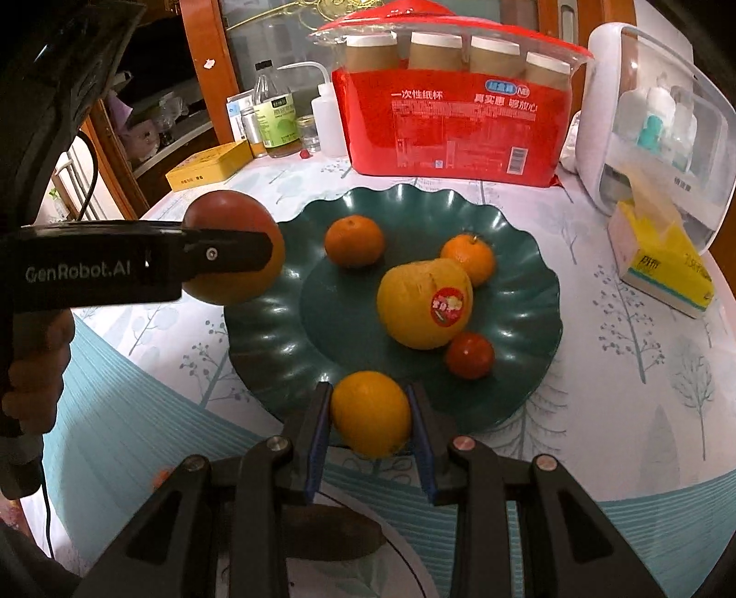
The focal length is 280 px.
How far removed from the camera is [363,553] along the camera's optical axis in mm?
99

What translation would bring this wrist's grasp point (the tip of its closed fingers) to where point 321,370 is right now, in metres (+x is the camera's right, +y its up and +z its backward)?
(-0.031, 0.003, -0.045)

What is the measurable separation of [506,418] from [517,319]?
7.7 cm

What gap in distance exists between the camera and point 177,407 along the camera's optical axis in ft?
0.559

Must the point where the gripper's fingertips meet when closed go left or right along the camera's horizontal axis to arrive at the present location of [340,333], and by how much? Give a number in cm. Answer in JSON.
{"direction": "left", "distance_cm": 2.0}

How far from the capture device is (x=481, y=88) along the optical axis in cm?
20.6

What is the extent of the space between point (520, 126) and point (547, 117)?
3.9cm

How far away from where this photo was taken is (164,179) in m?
0.993

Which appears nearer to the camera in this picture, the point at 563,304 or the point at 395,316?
the point at 395,316

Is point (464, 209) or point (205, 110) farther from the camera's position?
point (205, 110)

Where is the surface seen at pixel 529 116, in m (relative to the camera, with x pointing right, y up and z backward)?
(0.181, 0.226, -0.217)

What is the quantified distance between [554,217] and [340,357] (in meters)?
0.285

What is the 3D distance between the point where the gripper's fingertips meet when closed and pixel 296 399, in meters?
0.047

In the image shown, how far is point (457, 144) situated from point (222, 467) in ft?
1.172

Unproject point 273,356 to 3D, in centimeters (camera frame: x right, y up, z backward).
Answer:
(-6.2, -2.6, -17.4)

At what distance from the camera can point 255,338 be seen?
179mm

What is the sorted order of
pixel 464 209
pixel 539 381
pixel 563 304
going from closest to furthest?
pixel 539 381 → pixel 563 304 → pixel 464 209

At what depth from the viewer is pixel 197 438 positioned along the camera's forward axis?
0.510 feet

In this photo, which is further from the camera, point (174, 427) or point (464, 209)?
point (464, 209)

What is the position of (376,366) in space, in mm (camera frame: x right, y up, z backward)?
(5, -31, -173)

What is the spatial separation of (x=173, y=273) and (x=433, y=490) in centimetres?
9.2

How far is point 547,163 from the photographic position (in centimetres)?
26.8

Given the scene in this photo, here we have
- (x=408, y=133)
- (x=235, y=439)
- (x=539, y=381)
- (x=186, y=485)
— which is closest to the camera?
(x=186, y=485)

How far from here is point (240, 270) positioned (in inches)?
4.54

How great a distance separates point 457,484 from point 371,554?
0.095 m

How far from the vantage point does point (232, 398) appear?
17.3cm

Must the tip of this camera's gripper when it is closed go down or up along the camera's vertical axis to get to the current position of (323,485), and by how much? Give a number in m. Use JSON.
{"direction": "down", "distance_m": 0.057}
